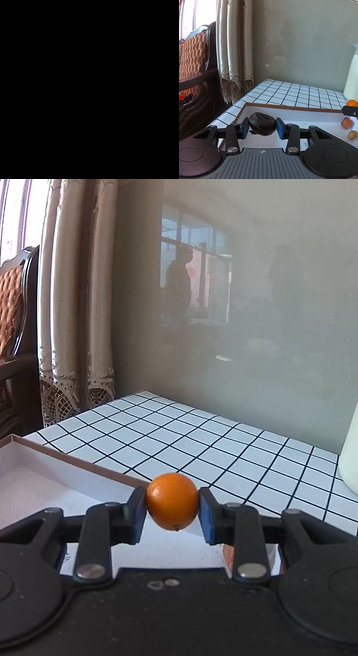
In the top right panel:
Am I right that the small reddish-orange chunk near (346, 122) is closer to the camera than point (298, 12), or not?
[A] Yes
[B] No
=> [A]
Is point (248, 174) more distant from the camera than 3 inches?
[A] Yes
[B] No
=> [B]
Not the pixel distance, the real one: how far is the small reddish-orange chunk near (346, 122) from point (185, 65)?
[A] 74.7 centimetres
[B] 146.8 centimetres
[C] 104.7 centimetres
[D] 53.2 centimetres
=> [C]
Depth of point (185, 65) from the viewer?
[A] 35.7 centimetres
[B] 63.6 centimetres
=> [B]
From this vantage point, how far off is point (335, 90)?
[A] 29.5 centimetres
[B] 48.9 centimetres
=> [B]
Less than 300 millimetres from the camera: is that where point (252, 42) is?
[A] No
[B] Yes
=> [A]
